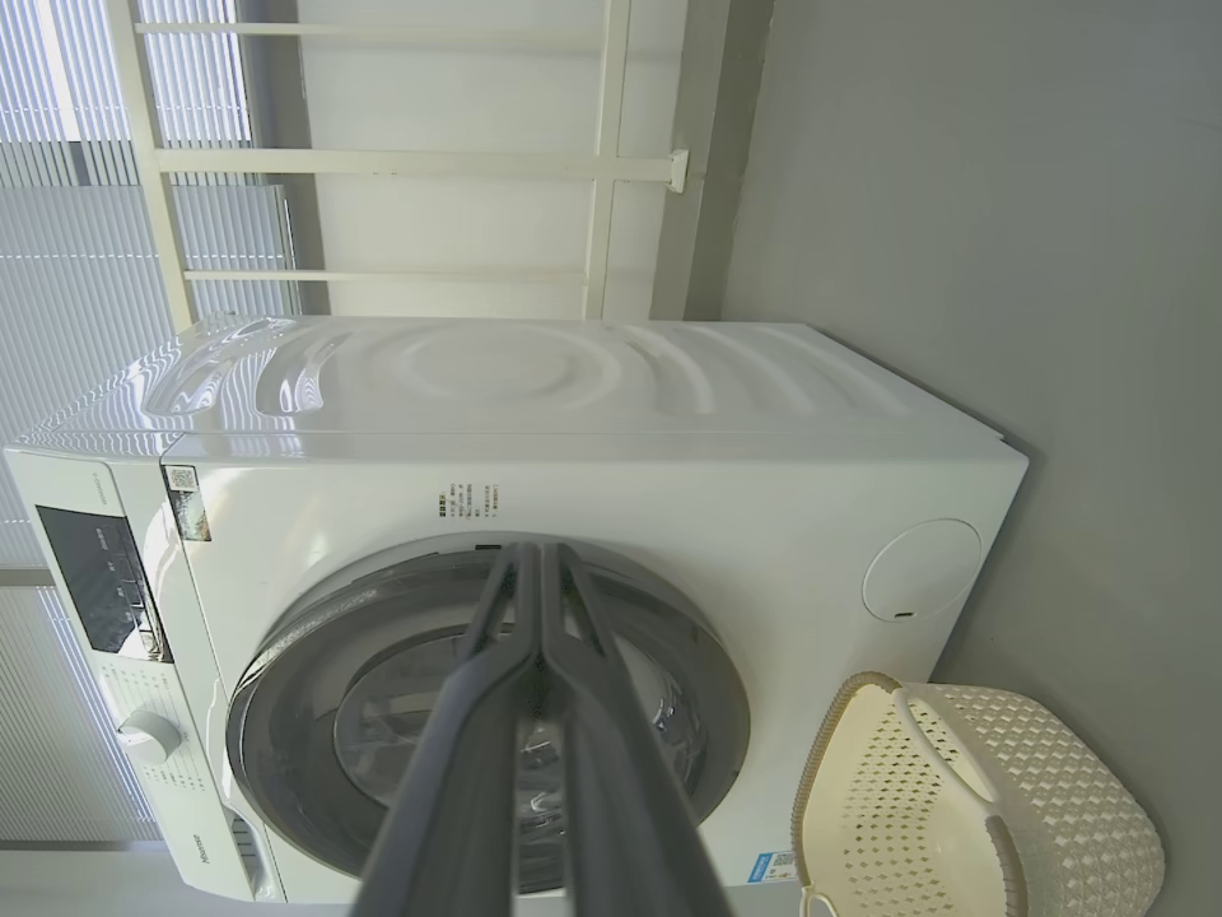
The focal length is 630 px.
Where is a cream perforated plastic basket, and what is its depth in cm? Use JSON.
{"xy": [931, 836], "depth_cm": 58.7}
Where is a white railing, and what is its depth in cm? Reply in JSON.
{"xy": [602, 167], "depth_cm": 104.1}
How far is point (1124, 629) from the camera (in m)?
0.42
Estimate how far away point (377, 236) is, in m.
1.10
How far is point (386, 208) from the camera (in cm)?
108.2
